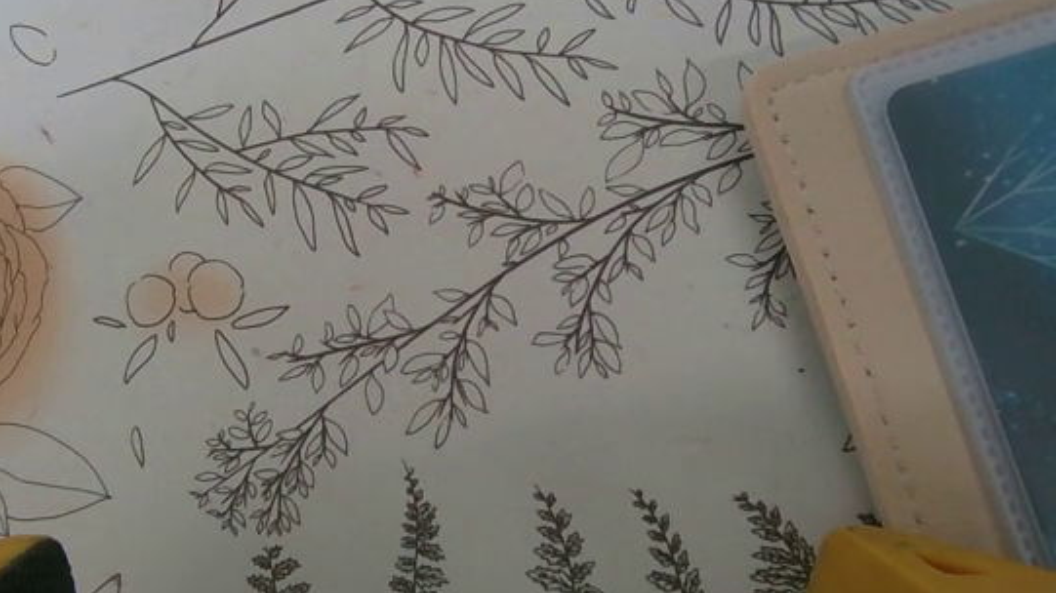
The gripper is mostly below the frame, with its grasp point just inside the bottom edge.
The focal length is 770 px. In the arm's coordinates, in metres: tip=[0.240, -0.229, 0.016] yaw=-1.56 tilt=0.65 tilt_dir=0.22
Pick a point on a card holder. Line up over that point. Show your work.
Card holder: pixel (941, 480)
Spot straight below the gripper: (451, 557)
Error right in the picture ≈ 0.060 m
Error up in the picture ≈ 0.010 m
Picture right, in the arm's axes = (cos(yaw), sin(yaw)) = (cos(-1.56), sin(-1.56)) = (0.011, -1.000)
Picture up, in the arm's axes = (-sin(yaw), cos(yaw)) = (1.000, 0.011)
Move = error right × picture right + error up × picture up = 0.060 × (0.011, -1.000) + 0.010 × (1.000, 0.011) = (0.011, -0.060) m
New position = tip + move = (0.240, -0.229) + (0.011, -0.060) = (0.251, -0.289) m
Length of the move = √(0.011² + (-0.060)²) = 0.061 m
Lined up before the move (within 0.02 m)? 0.061 ≥ 0.02, so no
